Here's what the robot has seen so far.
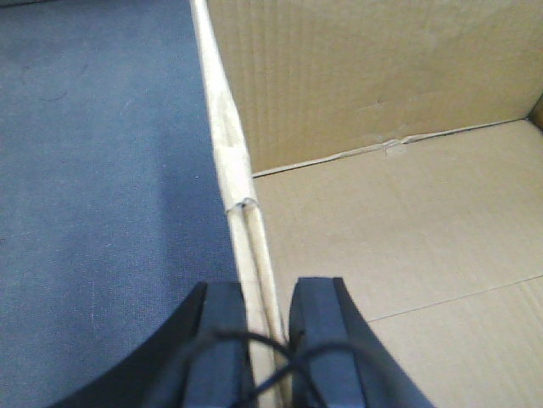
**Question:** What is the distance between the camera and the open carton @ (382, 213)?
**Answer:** Approx. 345 millimetres

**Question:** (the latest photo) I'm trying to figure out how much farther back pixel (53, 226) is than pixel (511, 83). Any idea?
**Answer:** Approx. 109 millimetres

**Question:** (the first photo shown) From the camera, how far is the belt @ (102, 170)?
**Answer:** Approx. 502 millimetres

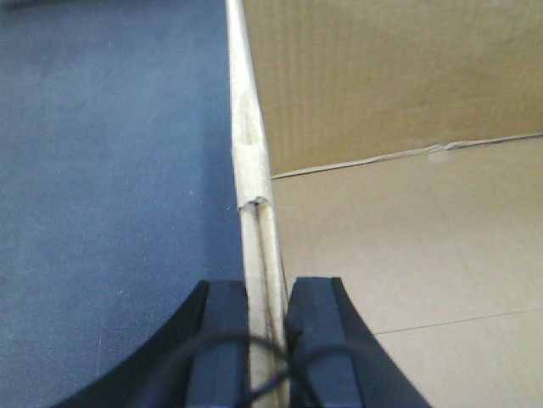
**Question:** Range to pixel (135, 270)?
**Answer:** Approx. 430 millimetres

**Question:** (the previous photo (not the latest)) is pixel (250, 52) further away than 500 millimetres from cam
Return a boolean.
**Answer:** False

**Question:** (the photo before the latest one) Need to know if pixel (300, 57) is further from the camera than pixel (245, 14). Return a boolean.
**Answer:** True

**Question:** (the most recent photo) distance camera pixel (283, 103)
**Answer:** Approx. 294 millimetres

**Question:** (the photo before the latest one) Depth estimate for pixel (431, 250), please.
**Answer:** Approx. 327 millimetres

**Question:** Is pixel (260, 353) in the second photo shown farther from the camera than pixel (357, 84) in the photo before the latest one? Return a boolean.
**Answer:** False

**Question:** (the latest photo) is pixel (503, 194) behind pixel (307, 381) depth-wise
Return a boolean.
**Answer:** True

